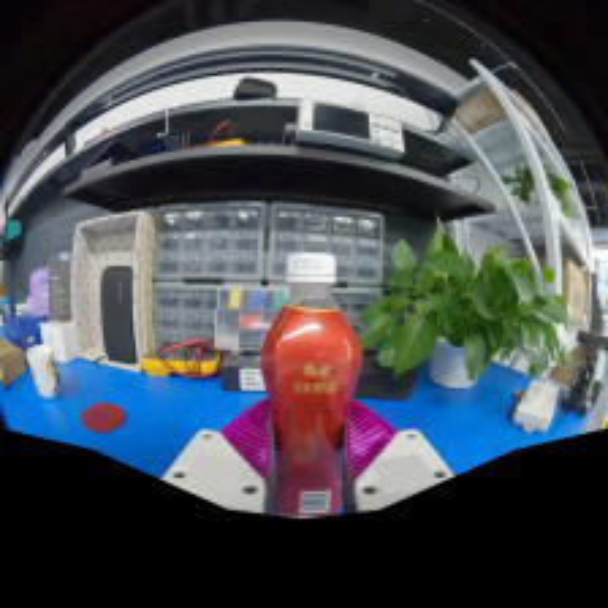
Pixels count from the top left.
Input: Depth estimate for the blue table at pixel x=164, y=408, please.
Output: about 32.6 centimeters
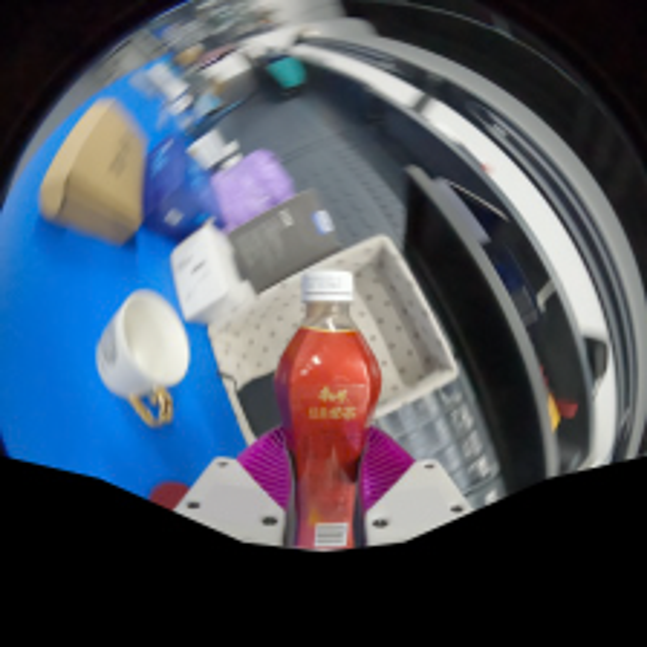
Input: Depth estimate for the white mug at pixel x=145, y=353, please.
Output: about 23.4 centimeters
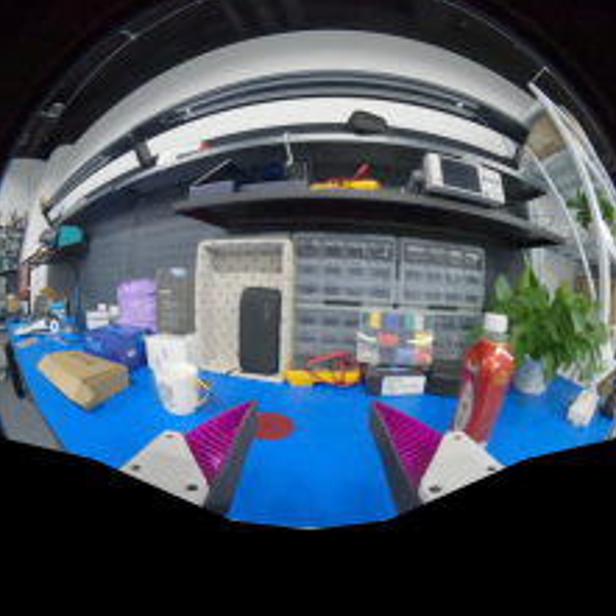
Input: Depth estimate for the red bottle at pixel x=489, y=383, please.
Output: about 21.2 centimeters
